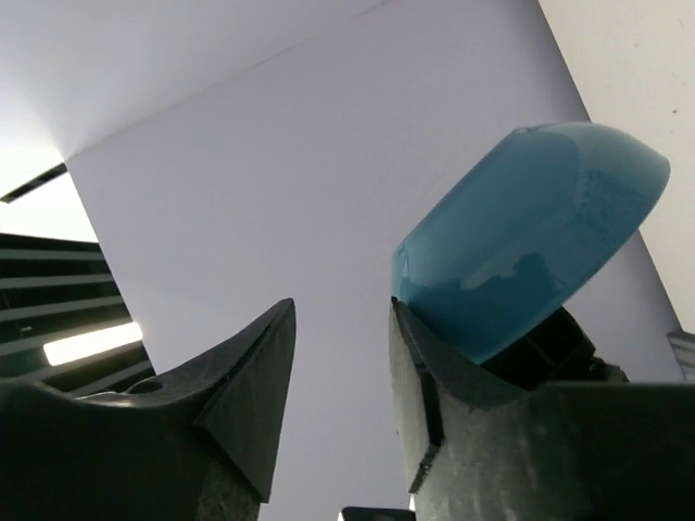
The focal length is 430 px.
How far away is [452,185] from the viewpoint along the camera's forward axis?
0.736m

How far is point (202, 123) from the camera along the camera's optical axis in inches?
30.12

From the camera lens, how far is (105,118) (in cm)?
71.8

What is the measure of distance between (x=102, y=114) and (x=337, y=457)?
2.325 feet

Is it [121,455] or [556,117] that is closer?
[121,455]

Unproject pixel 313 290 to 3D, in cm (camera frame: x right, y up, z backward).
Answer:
(-7.6, -5.6, -75.4)

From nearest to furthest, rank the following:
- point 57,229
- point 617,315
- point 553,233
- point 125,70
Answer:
point 553,233 → point 125,70 → point 617,315 → point 57,229

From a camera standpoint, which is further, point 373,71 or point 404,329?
point 373,71

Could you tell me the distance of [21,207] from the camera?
89.6 centimetres

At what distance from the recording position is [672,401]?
3.3cm

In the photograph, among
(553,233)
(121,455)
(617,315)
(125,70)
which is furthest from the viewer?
(617,315)

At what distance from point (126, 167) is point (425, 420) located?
85.6cm

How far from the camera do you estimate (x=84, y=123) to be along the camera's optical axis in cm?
70.0

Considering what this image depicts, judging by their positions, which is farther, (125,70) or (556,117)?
(556,117)

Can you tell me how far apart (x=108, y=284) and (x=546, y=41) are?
2.366 meters

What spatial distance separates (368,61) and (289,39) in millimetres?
141

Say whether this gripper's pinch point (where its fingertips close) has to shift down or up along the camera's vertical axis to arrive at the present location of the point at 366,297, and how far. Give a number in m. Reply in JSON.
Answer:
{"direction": "down", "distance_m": 0.051}

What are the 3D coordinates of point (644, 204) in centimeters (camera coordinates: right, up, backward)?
(7.6, 1.4, -11.2)

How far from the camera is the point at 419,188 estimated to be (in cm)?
74.0

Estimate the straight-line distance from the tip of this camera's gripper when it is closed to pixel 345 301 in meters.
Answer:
0.604

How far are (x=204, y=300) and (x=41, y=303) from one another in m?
1.677

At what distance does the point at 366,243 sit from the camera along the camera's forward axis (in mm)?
747

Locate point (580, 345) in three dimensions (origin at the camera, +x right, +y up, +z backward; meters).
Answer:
(0.106, -0.041, -0.201)

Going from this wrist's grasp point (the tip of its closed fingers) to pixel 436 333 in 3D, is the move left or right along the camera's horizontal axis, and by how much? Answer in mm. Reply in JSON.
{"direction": "right", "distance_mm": 29}

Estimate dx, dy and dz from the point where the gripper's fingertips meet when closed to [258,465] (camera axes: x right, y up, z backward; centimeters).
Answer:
(-1.7, -2.9, 5.3)

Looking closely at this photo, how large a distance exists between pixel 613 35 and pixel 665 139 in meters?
0.153

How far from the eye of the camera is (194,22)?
59.1 cm
